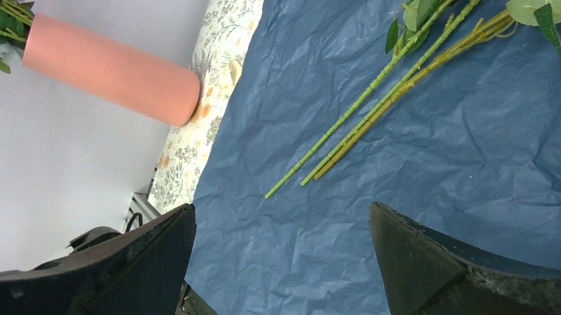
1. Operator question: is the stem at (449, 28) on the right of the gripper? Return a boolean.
True
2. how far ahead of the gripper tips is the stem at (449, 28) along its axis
6.8 inches.
